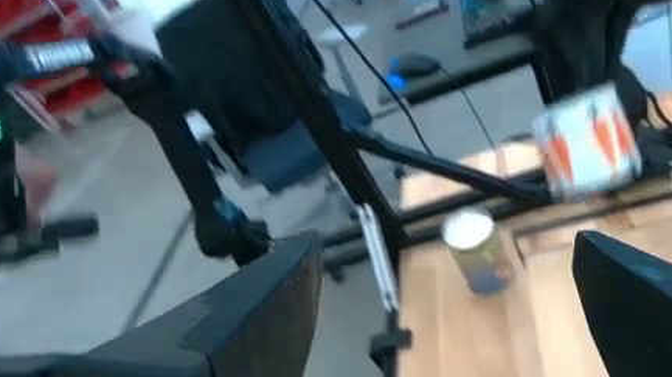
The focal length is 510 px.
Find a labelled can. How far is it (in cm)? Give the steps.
Location: (471, 238)
Edges: (459, 212), (498, 291)
Size in the image = √((498 - 459)² + (291 - 212)²) = 88 px
Real size ≈ 11.6 cm
Distance = focal length × real size / size in the image = 510 × 11.6 / 88 = 67.2 cm
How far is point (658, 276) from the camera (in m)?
0.082
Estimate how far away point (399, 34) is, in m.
1.378
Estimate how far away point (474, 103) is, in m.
2.661
